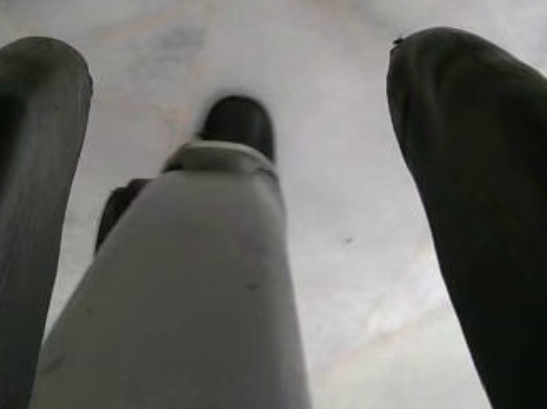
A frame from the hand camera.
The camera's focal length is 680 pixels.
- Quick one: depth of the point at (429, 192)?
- From the viewpoint of this photo, the point at (429, 192) is 9.1 cm away.
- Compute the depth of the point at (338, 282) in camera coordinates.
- The distance from the camera to the point at (338, 282) is 66.1 cm.
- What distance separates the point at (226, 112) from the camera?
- Relative to the camera, the point at (226, 112) sits at a depth of 61.0 cm.
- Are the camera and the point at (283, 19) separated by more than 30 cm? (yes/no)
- Yes.
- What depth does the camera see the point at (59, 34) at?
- The point at (59, 34) has a depth from the camera of 61.2 cm.
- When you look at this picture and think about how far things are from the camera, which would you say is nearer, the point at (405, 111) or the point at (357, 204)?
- Weighing the point at (405, 111) against the point at (357, 204) for camera distance, the nearer is the point at (405, 111).
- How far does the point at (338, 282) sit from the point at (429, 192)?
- The 3D distance between the point at (429, 192) and the point at (338, 282) comes to 57.7 cm.
